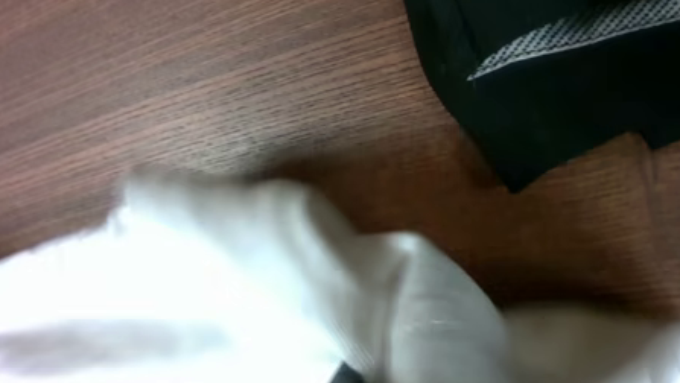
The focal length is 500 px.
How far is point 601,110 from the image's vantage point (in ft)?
0.43

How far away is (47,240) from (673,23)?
0.29 metres

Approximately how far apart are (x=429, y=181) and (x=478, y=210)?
0.02 metres

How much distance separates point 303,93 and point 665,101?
12.7 cm

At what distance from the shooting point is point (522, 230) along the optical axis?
0.552 ft

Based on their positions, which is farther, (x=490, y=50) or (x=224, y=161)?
(x=224, y=161)

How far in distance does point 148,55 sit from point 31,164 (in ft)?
0.32

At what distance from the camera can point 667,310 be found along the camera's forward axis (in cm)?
15.1

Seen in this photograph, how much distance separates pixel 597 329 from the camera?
15.2cm

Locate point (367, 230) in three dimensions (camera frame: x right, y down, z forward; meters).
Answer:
(0.011, 0.015, 0.195)

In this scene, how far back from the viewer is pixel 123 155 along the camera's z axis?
0.803ft

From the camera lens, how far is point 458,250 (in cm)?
17.9

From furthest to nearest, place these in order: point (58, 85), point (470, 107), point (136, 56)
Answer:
point (58, 85)
point (136, 56)
point (470, 107)

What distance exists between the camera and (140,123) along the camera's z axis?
0.781 ft

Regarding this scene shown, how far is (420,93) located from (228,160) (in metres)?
0.09

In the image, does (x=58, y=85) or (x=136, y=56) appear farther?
(x=58, y=85)

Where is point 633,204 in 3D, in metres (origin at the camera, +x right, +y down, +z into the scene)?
(0.096, 0.004, 0.151)

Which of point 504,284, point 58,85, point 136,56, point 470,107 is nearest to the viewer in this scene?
point 470,107

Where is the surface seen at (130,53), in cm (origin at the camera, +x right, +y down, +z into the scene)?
(-9.4, -6.2, 23.5)

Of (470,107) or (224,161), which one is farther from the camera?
(224,161)

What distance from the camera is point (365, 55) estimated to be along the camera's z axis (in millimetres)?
186

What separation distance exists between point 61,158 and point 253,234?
0.457ft

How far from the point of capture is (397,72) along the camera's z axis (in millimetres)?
181
